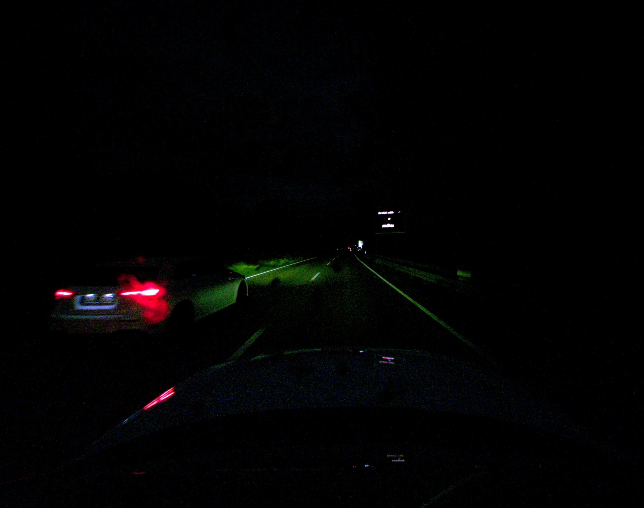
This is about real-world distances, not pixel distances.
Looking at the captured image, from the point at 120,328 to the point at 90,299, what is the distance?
18.3 inches

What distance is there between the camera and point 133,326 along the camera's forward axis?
12.1ft

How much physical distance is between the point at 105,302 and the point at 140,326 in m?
0.55

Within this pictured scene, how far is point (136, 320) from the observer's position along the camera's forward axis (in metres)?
3.68

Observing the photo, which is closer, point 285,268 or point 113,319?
point 113,319

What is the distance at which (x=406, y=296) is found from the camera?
7.99 m

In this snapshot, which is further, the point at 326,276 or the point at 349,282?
the point at 326,276

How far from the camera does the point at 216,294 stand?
19.5 ft

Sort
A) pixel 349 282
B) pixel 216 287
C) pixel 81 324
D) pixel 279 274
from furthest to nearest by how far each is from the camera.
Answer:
pixel 279 274, pixel 349 282, pixel 216 287, pixel 81 324

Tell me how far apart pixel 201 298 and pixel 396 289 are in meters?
6.60

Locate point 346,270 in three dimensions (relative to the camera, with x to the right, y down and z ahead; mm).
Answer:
(1687, 1140, 17783)

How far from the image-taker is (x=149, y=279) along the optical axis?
3965 millimetres

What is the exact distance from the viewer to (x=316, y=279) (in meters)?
13.2

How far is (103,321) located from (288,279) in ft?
32.7

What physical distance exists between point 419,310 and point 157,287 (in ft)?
17.5

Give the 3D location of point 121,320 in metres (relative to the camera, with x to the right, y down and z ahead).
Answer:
(-2.49, 0.82, 3.49)

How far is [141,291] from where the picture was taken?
3.91 m

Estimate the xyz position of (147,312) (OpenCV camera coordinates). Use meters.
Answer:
(-2.43, 0.81, 3.89)

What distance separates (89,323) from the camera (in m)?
3.21

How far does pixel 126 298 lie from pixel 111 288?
0.68 feet

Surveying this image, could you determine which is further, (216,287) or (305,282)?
(305,282)

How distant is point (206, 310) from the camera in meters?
5.62

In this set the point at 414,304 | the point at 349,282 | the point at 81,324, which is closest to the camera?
the point at 81,324
